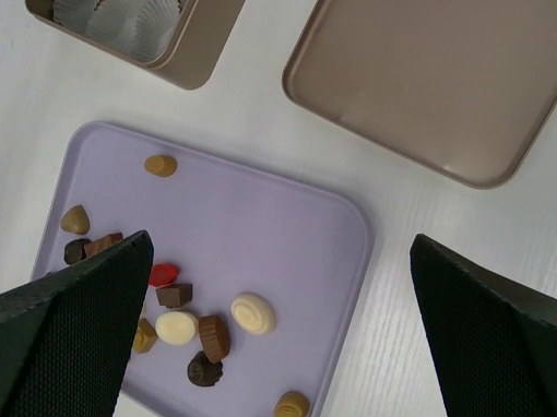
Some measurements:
[request] Suppose the tray at (445, 39) and a cup placed at the exact middle of the image trade positions. Which way does the tray at (445, 39) travel, left or right?
[reply] left
[request] Swinging the camera left or right would put the tray at (445, 39) farther from the centre of view. Which is it?
[reply] left
